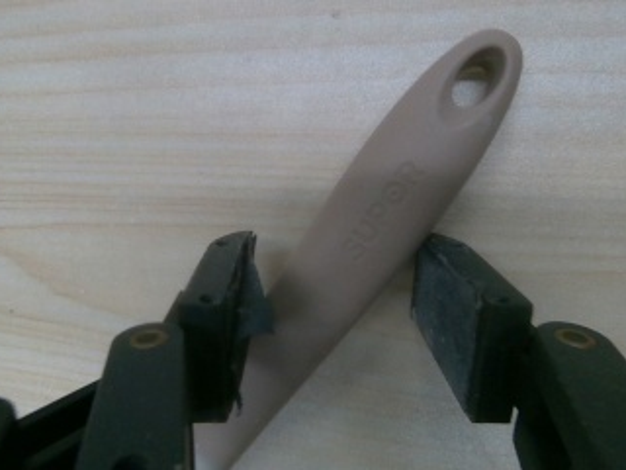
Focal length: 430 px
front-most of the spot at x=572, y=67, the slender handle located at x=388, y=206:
slender handle located at x=388, y=206
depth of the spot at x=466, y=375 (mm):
73
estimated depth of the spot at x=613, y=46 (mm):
112
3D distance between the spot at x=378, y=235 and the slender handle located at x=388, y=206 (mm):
6
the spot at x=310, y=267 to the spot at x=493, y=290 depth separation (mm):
22
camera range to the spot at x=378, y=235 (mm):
91
